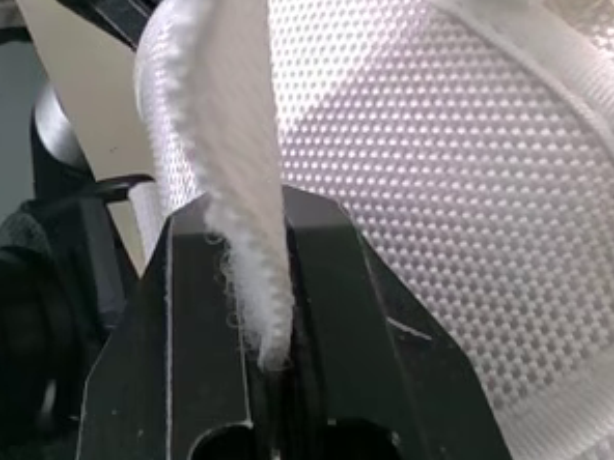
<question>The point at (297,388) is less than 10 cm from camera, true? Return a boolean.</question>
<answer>True</answer>
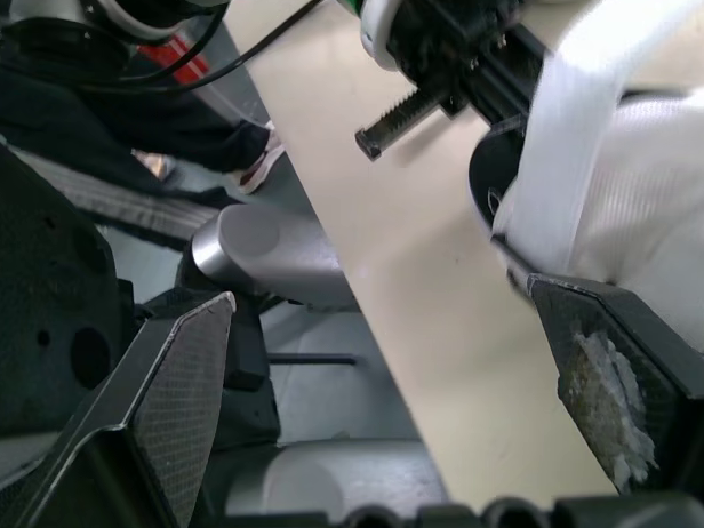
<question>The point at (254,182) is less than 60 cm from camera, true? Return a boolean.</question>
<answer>False</answer>
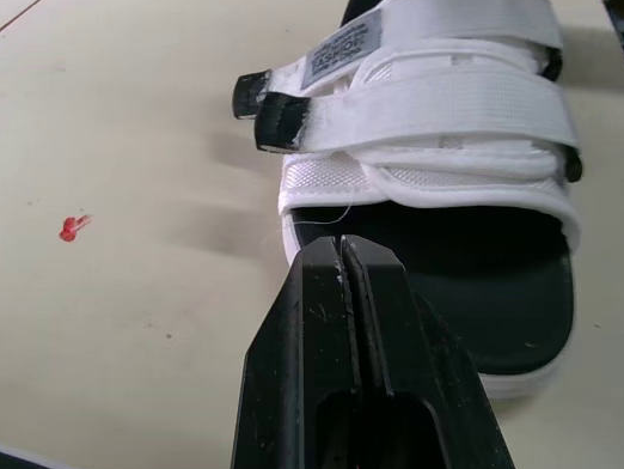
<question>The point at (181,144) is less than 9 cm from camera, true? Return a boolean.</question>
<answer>False</answer>
